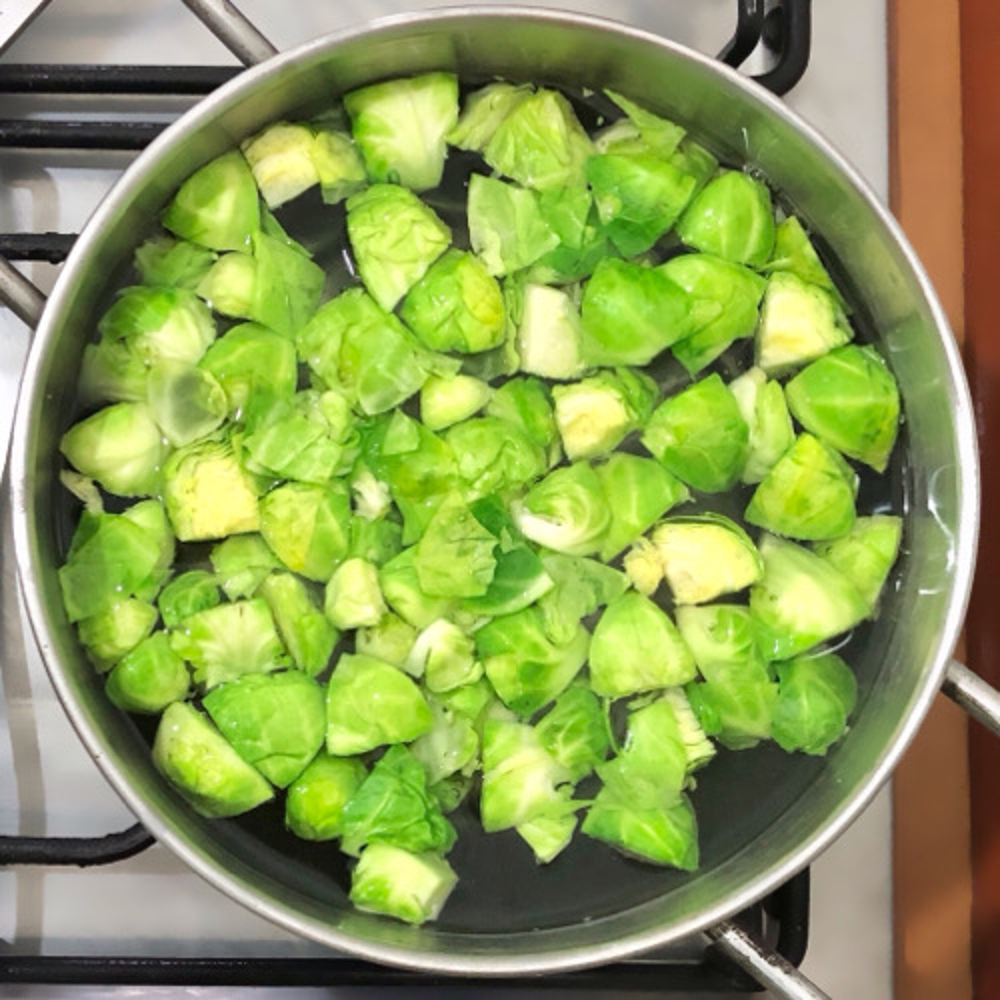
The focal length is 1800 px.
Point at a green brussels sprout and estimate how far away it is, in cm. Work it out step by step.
Location: (363, 353)
Endpoints: (315, 315), (417, 391)
Apparent size = √((417 - 315)² + (391 - 315)²) = 127 px
Physical size ≈ 3.4 cm
Distance from the camera = focal length × physical size / apparent size = 1800 × 3.4 / 127 = 48.2 cm
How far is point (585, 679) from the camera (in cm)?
49.6
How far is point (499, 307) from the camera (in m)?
0.484
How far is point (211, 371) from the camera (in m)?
0.479
